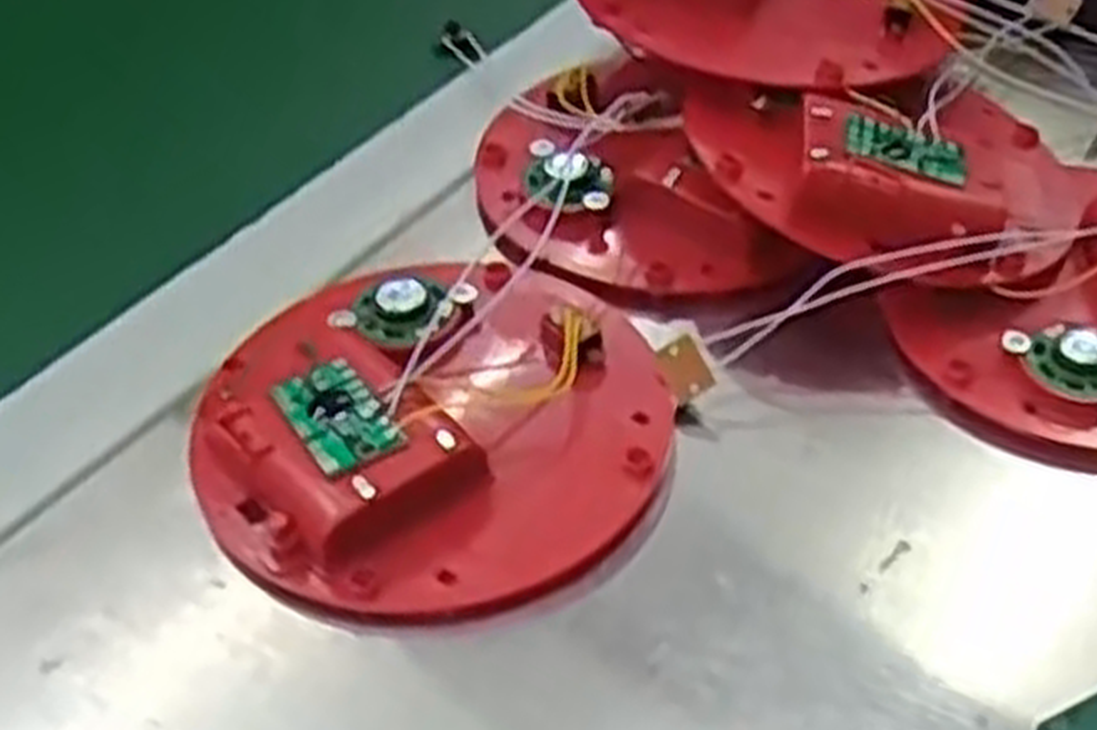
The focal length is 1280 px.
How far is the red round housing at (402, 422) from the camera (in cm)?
33.0
